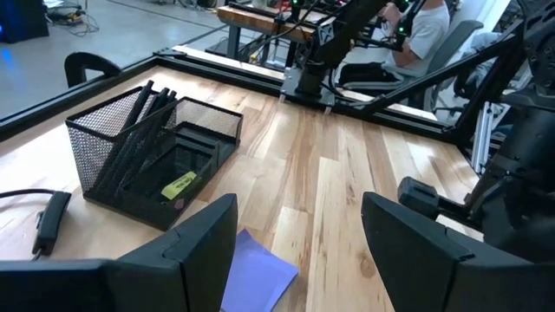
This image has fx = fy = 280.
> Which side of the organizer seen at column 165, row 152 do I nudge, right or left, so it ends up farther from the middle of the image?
right
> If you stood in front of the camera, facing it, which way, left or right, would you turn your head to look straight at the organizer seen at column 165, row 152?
right
